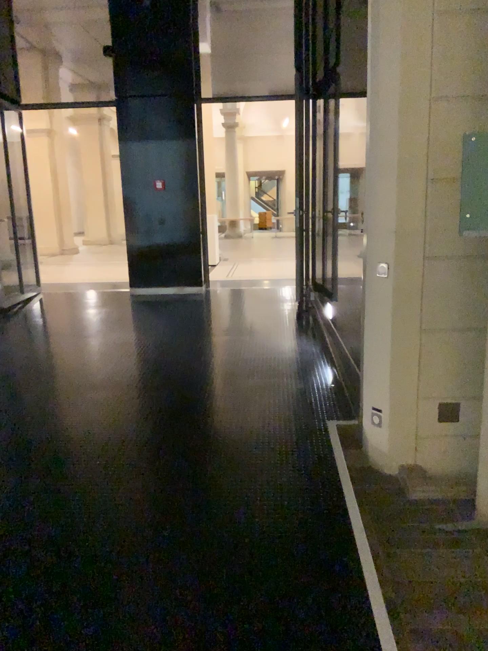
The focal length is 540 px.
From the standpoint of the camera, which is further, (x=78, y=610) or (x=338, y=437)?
(x=338, y=437)

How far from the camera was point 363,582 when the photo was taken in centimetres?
212

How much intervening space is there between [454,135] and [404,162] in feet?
0.95

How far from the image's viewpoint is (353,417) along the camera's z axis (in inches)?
141

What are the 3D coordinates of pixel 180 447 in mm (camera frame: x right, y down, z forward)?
(-385, 739, 3240)

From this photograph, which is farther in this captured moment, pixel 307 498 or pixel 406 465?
pixel 406 465

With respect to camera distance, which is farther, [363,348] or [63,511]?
[363,348]

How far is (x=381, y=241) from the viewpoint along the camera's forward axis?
3029 mm

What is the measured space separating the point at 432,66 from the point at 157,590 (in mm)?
2728

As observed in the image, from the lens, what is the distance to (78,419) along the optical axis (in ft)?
11.9

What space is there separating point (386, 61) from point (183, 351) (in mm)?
2957

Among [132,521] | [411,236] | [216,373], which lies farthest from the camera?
[216,373]

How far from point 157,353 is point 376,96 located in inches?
114

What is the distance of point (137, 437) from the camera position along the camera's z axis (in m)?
3.37

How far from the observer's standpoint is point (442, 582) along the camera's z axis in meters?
2.25

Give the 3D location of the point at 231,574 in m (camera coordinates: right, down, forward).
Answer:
(-0.06, 1.01, 2.19)

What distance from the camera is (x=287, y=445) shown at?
3242 millimetres

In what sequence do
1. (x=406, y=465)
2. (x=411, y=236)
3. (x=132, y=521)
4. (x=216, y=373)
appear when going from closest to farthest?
(x=132, y=521), (x=411, y=236), (x=406, y=465), (x=216, y=373)

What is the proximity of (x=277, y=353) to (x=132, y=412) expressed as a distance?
5.01ft

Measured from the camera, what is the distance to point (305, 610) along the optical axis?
2.00 m

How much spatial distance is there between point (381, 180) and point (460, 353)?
1.05 metres

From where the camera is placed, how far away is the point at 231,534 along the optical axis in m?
2.44

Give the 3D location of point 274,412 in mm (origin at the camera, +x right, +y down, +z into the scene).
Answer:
(200, 598, 3680)
